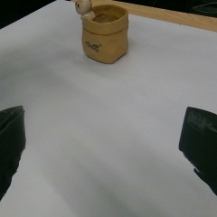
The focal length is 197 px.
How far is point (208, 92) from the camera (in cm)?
27.1
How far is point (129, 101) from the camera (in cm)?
28.5
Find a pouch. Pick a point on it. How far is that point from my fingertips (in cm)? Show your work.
Where the fingertips would meet: at (98, 119), depth ≈ 11.2 cm
Pouch: at (104, 38), depth ≈ 31.6 cm
Ahead = object depth - fingertip depth = 31.6 - 11.2 = 20.4 cm
Right of the fingertips ≈ 2.6 cm
Down from the fingertips ≈ -11.9 cm
Total distance = √(ahead² + right² + down²) = √(20.4² + 2.6² + (-11.9)²) = 23.8 cm
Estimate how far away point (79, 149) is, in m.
0.245
